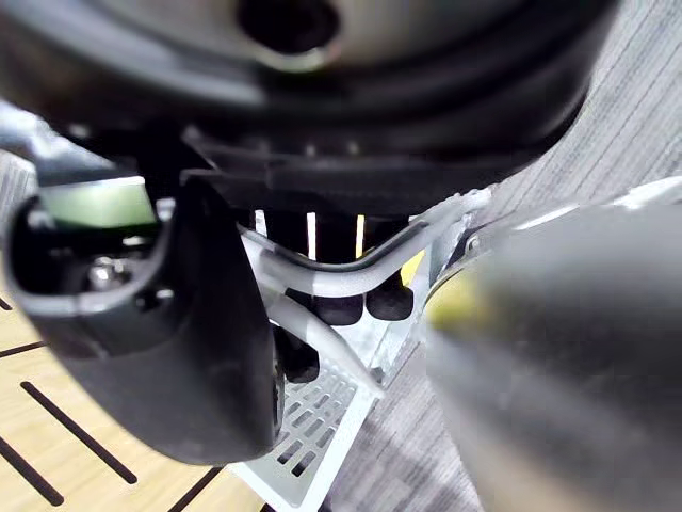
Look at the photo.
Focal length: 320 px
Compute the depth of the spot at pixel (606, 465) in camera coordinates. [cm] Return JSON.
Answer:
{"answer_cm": 6.7}
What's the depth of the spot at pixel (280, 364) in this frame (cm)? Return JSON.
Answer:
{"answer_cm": 9.4}
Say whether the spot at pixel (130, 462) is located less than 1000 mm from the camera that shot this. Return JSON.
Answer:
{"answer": true}
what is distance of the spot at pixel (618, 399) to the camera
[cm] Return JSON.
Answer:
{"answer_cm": 6.9}
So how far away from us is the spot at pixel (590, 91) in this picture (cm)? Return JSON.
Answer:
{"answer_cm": 55.5}
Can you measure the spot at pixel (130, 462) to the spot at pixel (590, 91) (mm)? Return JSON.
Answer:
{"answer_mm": 944}
